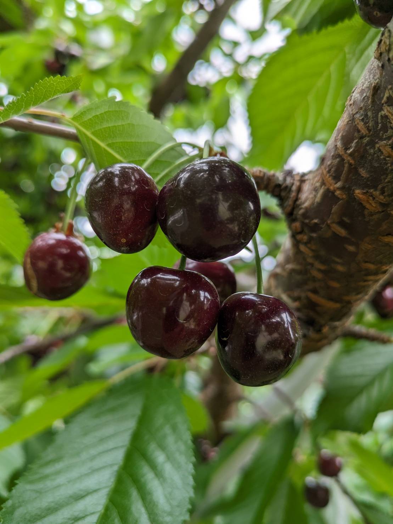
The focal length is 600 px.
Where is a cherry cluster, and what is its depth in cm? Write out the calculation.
Location: (194, 282)
Endpoints: (86, 196), (298, 353)
Apparent size = √((298 - 86)² + (353 - 196)²) = 264 px
Physical size ≈ 6.5 cm
Distance = focal length · physical size / apparent size = 600 · 6.5 / 264 = 14.8 cm
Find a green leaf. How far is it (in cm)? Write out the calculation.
Location: (304, 90)
Endpoints: (250, 162), (358, 17)
Apparent size = √((358 - 250)² + (162 - 17)²) = 181 px
Physical size ≈ 6.5 cm
Distance = focal length · physical size / apparent size = 600 · 6.5 / 181 = 21.5 cm
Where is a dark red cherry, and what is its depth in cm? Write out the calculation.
Location: (209, 209)
Endpoints: (175, 248), (243, 169)
Apparent size = √((243 - 175)² + (248 - 169)²) = 104 px
Physical size ≈ 2.4 cm
Distance = focal length · physical size / apparent size = 600 · 2.4 / 104 = 13.8 cm
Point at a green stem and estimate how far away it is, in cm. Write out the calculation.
Location: (72, 197)
Endpoints: (63, 231), (85, 158)
Apparent size = √((85 - 63)² + (231 - 158)²) = 76 px
Physical size ≈ 2.4 cm
Distance = focal length · physical size / apparent size = 600 · 2.4 / 76 = 18.9 cm
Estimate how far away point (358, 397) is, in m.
0.25
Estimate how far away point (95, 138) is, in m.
0.17
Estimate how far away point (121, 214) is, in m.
0.14
